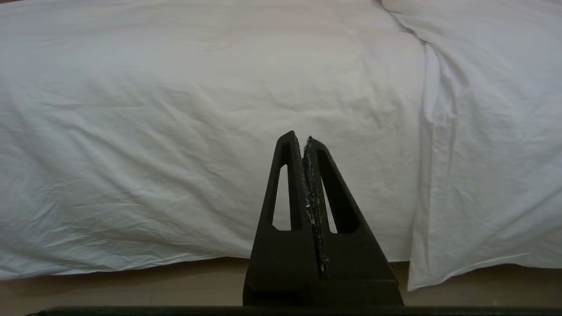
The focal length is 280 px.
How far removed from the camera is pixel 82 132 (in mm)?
507

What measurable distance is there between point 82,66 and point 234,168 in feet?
1.069

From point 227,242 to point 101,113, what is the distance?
347 millimetres

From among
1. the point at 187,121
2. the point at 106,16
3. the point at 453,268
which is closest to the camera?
the point at 187,121

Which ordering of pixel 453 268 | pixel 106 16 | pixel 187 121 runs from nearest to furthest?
pixel 187 121 < pixel 453 268 < pixel 106 16

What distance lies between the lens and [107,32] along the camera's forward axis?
59.4cm

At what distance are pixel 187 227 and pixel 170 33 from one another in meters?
0.405

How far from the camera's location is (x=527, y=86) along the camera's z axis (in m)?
0.465

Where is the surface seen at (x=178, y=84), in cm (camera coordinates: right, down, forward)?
(-18.3, -13.2, 50.6)

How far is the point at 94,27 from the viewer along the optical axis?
2.047 ft

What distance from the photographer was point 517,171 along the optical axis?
474mm

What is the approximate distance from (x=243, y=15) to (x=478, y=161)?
2.102 feet

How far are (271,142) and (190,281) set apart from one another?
51.5 cm

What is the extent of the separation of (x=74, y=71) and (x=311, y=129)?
434 mm

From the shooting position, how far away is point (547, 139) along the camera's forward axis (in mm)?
456

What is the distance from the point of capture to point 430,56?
0.538 metres

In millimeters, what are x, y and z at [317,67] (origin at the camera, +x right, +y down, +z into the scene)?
(65, -169, 531)

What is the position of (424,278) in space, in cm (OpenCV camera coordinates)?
(29.2, 24.8, 58.3)

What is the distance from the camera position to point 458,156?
49.3 centimetres

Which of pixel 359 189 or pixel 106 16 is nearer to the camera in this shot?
pixel 359 189

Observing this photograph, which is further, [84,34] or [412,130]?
[84,34]

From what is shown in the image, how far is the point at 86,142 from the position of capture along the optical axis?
1.673ft

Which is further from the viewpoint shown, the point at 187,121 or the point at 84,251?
the point at 84,251
